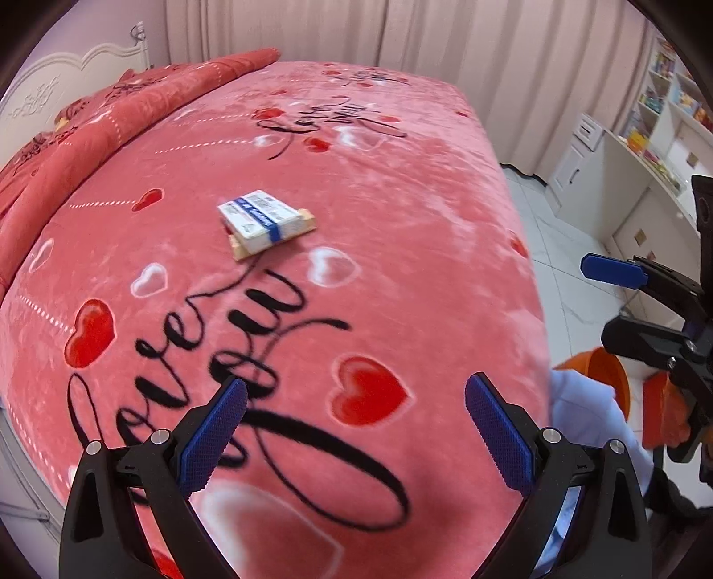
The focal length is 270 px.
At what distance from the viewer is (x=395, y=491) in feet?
0.52

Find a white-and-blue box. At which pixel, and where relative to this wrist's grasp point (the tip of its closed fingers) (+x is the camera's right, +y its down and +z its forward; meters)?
[261, 219], offset (-0.085, -0.115, 0.103)

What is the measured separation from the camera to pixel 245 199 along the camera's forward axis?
276 millimetres

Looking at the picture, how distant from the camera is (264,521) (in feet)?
0.46

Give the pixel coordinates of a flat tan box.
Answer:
[308,222]

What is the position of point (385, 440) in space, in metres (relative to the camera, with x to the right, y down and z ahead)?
(0.022, 0.096, 0.180)

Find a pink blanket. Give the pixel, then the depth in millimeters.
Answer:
(401, 232), 293 millimeters

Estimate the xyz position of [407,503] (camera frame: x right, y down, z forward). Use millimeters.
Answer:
(37, 137, 153)

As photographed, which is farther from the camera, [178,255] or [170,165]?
[170,165]

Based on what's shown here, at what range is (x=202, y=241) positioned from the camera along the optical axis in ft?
0.89

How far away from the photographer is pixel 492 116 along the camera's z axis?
127.6cm

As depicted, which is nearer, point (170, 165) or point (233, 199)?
point (233, 199)

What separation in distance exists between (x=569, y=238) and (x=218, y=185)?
69.88 inches

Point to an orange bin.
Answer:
[606,379]

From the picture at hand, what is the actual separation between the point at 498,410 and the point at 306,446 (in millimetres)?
140

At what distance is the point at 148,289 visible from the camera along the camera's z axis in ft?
0.76

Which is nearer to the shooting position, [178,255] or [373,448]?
[373,448]

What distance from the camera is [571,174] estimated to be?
1.12 m

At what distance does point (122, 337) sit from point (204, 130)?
1.691 ft

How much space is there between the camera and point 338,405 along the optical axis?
194mm

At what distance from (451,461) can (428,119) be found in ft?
2.29
